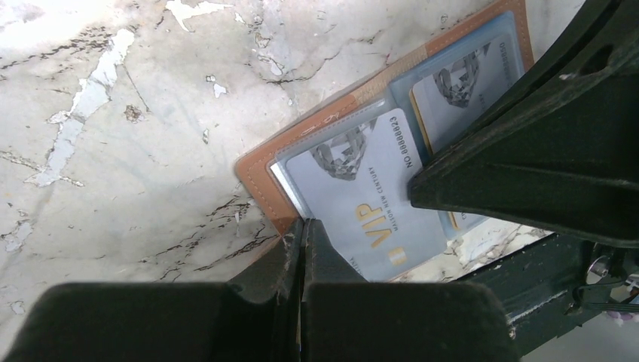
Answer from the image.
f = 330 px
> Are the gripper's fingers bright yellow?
No, the gripper's fingers are black.
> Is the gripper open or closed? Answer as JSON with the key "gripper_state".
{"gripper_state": "open"}
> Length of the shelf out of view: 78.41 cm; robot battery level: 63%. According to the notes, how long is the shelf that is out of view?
The shelf that is out of view is 78.41 cm long.
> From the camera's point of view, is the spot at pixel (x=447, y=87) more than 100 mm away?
Yep
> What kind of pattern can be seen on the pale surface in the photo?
The pale surface has a marble-like pattern with dark veins and worn, patchy marks.
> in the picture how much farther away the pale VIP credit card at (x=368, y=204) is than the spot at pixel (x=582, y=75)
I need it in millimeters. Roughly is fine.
61 mm
